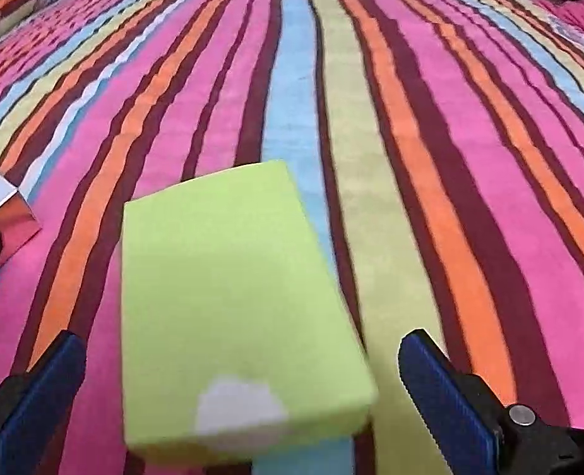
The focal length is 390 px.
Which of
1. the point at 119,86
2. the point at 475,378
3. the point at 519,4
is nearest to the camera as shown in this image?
the point at 475,378

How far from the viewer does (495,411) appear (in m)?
0.07

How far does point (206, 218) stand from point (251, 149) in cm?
10.8

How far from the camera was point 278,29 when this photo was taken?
1.102ft

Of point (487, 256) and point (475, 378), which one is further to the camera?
point (487, 256)

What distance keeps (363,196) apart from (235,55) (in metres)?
0.19

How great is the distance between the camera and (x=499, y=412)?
0.231 feet

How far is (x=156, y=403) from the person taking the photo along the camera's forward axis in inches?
3.02

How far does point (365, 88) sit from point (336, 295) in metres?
0.20

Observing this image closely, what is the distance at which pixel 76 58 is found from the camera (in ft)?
1.09

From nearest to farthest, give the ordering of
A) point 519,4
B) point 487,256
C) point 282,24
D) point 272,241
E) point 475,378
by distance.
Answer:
point 475,378, point 272,241, point 487,256, point 282,24, point 519,4

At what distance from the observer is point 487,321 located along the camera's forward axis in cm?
13.7

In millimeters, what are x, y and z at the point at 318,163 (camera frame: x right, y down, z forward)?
(14, -39, 200)

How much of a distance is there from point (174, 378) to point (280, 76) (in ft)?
0.78

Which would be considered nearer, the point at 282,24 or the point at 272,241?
the point at 272,241

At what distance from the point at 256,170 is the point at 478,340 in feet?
0.34

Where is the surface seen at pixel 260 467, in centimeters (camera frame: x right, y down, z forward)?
(-0.8, 7.2, 10.6)

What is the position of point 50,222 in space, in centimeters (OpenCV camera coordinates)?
(-12.8, -0.7, 17.9)

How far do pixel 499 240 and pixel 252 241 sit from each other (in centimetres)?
12.3

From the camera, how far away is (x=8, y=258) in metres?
0.16

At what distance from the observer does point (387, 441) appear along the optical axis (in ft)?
0.36

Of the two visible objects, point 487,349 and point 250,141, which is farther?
point 250,141

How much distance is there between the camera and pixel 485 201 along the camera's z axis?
0.18 meters
